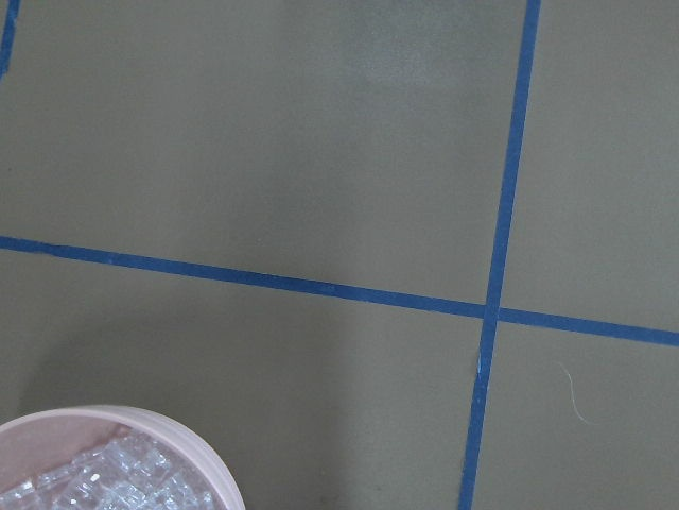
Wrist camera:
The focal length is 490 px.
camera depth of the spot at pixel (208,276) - 374 mm.
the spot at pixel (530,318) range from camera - 360 mm.
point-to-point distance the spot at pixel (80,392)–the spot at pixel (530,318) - 345 mm.
